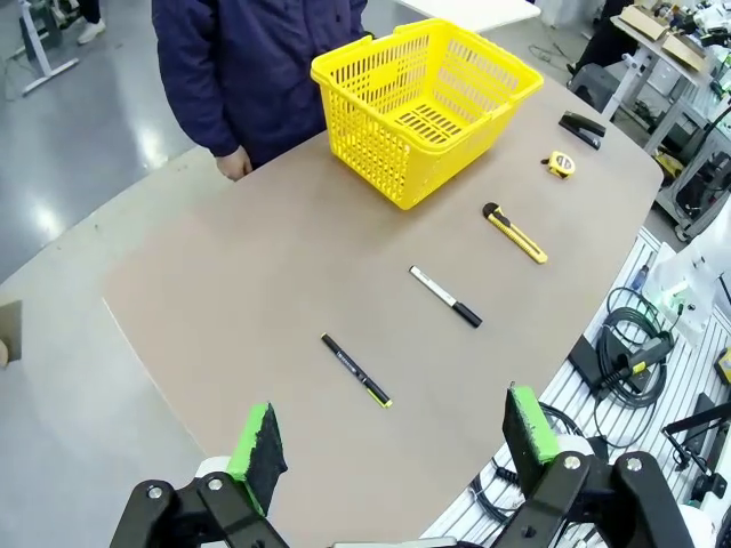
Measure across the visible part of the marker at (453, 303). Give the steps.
Physical size ≈ 13.7 cm
Edge pixels: (411, 267), (479, 325)
Size in pixels = √((479 - 411)² + (325 - 267)²) = 89 px
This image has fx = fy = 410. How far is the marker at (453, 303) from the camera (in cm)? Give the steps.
Distance = focal length × physical size / size in pixels = 410 × 13.7 / 89 = 63.1 cm
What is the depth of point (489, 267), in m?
0.66
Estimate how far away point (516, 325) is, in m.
0.61
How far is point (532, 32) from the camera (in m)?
3.08
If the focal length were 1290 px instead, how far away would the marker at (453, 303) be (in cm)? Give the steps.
Distance = focal length × physical size / size in pixels = 1290 × 13.7 / 89 = 198.6 cm
